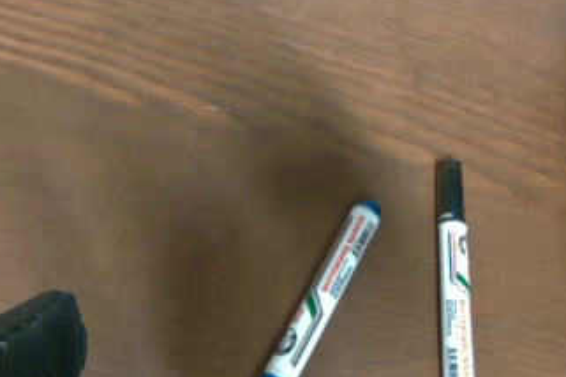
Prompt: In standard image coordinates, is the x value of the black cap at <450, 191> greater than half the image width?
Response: yes

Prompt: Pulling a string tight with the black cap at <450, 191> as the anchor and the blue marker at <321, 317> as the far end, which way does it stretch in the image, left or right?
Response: left

